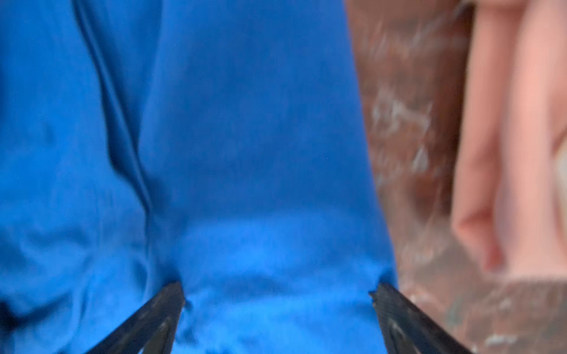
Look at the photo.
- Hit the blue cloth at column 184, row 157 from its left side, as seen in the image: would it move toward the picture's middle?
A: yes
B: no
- A
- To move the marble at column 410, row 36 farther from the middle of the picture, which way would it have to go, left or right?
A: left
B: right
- B
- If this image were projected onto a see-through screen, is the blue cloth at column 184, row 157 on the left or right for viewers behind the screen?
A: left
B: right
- B
